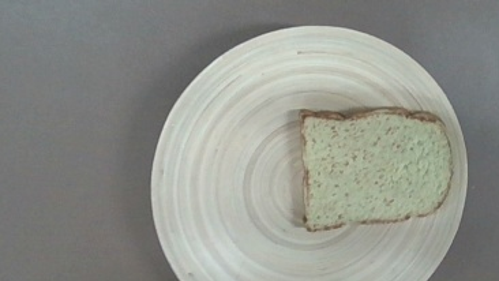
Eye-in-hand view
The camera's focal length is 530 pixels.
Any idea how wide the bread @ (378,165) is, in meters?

0.139

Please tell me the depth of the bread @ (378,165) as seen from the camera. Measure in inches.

19.8

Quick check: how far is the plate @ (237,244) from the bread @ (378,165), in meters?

0.157

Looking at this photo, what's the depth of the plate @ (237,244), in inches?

20.6

